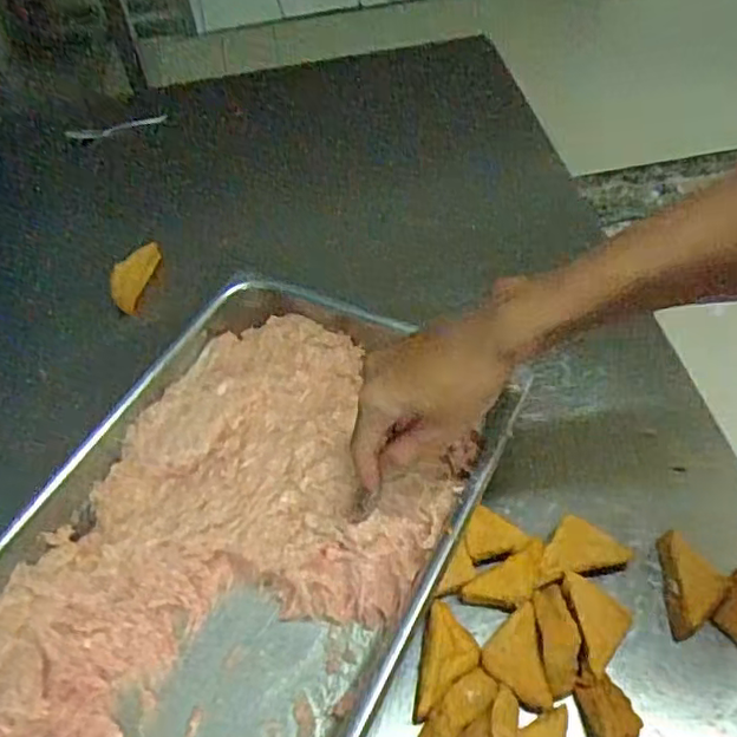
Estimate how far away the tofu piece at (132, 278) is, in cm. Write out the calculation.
Opposite edges: (154, 242), (119, 310)
Real span ≈ 8.7 cm
Span in pixels = √((154 − 119)² + (310 − 242)²) = 76 px
Focal length ≈ 690 px
Depth = focal length × real span / span in pixels = 690 × 8.7 / 76 = 79.0 cm
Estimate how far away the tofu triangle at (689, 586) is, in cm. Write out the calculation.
Opposite edges: (669, 530), (685, 639)
Real span ≈ 8.7 cm
Span in pixels = √((685 − 669)² + (639 − 530)²) = 110 px
Depth = focal length × real span / span in pixels = 690 × 8.7 / 110 = 54.6 cm
